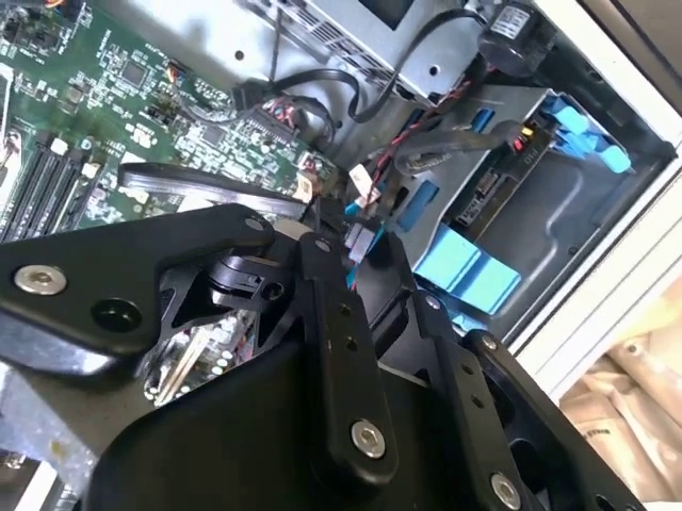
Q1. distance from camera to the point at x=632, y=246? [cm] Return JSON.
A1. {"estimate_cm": 42.0}

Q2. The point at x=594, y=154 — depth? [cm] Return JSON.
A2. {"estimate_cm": 21.1}

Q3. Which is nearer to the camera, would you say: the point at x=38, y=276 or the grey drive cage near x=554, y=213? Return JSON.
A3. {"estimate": "point at x=38, y=276"}

